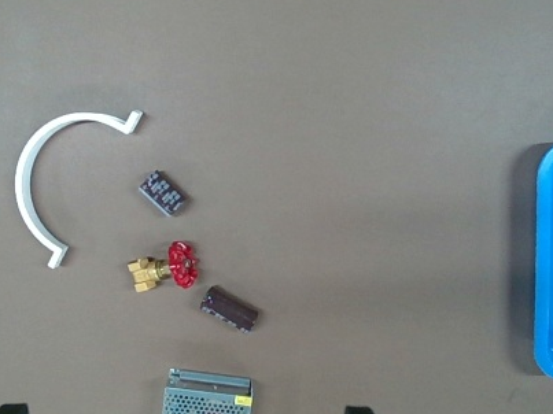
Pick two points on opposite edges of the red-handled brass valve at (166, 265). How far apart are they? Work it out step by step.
Real size ≈ 7.6 cm
Edges: (128, 269), (196, 263)
Size in the image = √((196 − 128)² + (269 − 263)²) = 68 px
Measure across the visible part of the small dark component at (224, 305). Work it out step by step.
Real size ≈ 6.3 cm
Edges: (205, 295), (254, 322)
Size in the image = √((254 − 205)² + (322 − 295)²) = 56 px
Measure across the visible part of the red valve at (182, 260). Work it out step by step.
Real size ≈ 4.8 cm
Edges: (182, 243), (182, 287)
Size in the image = 287 − 243 = 44 px
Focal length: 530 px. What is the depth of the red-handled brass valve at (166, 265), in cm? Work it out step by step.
Distance from the camera = focal length × real size ÷ size in the image = 530 × 7.6 ÷ 68 = 59.2 cm
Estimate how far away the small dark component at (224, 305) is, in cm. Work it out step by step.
Distance from the camera = focal length × real size ÷ size in the image = 530 × 6.3 ÷ 56 = 59.6 cm
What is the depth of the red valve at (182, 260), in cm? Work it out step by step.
Distance from the camera = focal length × real size ÷ size in the image = 530 × 4.8 ÷ 44 = 57.8 cm
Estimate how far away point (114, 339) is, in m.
0.63
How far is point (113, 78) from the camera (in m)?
0.58
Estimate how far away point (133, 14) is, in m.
0.57
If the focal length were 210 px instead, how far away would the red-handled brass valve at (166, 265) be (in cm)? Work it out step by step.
Distance from the camera = focal length × real size ÷ size in the image = 210 × 7.6 ÷ 68 = 23.5 cm
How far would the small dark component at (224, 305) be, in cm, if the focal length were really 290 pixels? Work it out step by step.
Distance from the camera = focal length × real size ÷ size in the image = 290 × 6.3 ÷ 56 = 32.6 cm
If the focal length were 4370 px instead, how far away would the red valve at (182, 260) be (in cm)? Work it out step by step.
Distance from the camera = focal length × real size ÷ size in the image = 4370 × 4.8 ÷ 44 = 476.7 cm
